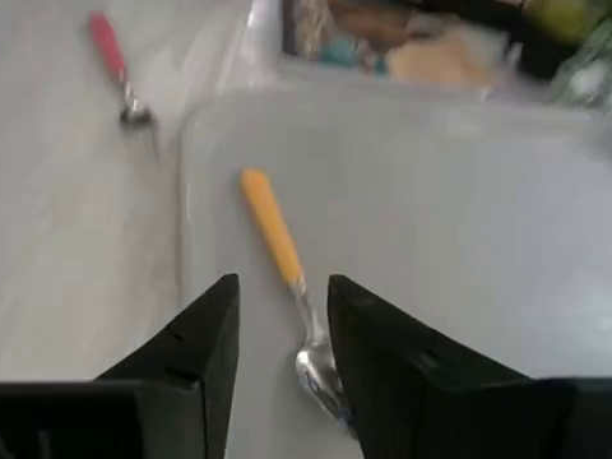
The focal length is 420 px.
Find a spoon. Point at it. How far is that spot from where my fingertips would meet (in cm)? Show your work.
Where the fingertips would meet: at (296, 299), depth: about 10.9 cm
Spoon: at (282, 255), depth: about 27.3 cm
Forward = object depth - fingertip depth = 27.3 - 10.9 = 16.4 cm
Right of the fingertips: about 0.7 cm
Down from the fingertips: about -0.1 cm
Distance = sqrt(forward^2 + right^2 + down^2) = sqrt(16.4^2 + 0.7^2 + (-0.1)^2) = 16.4 cm
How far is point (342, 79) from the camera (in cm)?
39.6
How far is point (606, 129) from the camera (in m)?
0.401
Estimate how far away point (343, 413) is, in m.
0.227
